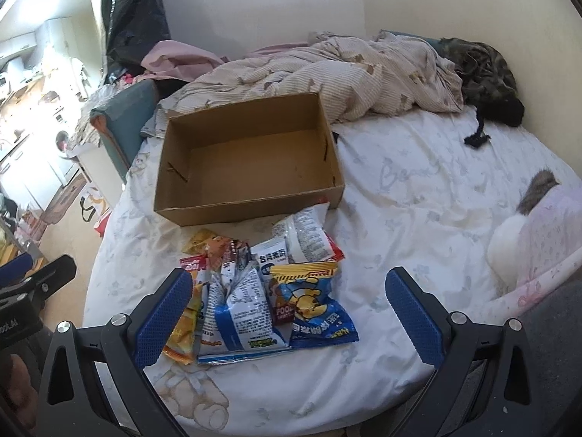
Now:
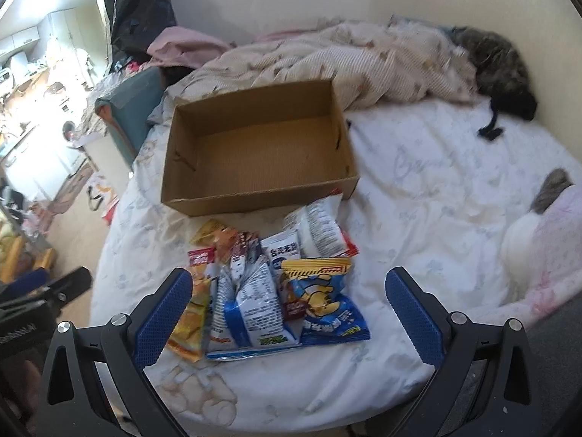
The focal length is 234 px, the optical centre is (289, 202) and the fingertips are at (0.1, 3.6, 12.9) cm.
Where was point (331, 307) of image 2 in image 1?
[318, 309]
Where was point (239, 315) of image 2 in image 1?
[229, 318]
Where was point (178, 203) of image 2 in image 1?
[171, 212]
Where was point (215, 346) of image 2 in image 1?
[206, 350]
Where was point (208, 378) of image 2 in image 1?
[200, 382]
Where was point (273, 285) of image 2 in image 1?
[262, 289]
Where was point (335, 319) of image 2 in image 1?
[323, 321]
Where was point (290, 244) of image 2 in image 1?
[279, 250]
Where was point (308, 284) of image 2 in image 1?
[296, 287]
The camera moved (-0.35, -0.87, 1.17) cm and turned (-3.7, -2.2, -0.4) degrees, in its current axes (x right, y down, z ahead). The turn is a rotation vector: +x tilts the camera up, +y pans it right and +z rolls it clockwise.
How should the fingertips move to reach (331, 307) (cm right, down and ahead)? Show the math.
Same point in image 1: (318, 309)
Lens distortion: small
With the camera's turn undone = (318, 309) rotated by (3.7, 2.2, 0.4) degrees = (326, 292)
Shift in y = 292 - 307 = -15 px
Pixels from centre = 292 - 202 = 90 px
Depth = (focal length * move down - pixels from centre * move ahead) / shift = (234 * (-0.87) - 90 * 1.17) / (-15) = (-203.58 - 105.3) / (-15) = -308.88 / (-15) = 20.6 cm
Right of the camera ≈ 4.0 cm
Down from the camera ≈ 10.0 cm
From the fingertips = (right, down, depth) - fingertips = (4.0, 10.0, 20.6) - (0.1, 3.6, 12.9) = (3.9, 6.4, 7.7) cm
Between the fingers? no
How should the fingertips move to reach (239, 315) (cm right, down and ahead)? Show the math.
Same point in image 1: (229, 318)
Lens distortion: too large to triangulate
Depth ≈ 20.3 cm
Right of the camera ≈ -4.8 cm
Down from the camera ≈ 10.8 cm
From the fingertips = (right, down, depth) - fingertips = (-4.8, 10.8, 20.3) - (0.1, 3.6, 12.9) = (-4.9, 7.2, 7.4) cm
Between the fingers? no
